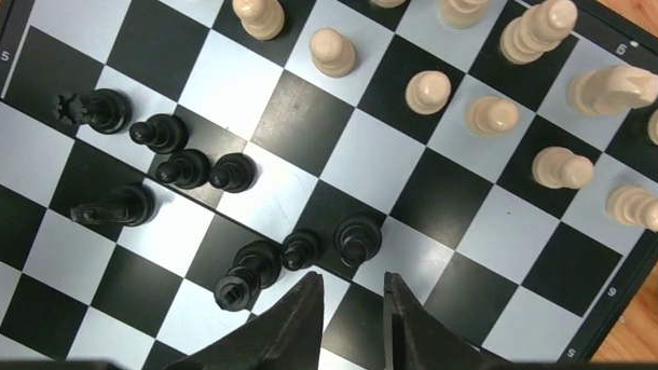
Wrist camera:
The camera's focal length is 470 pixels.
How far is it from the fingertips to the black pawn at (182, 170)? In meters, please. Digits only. 0.078
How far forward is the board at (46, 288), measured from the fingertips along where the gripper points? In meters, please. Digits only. 0.024
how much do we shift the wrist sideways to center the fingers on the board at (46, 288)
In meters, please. 0.134 left
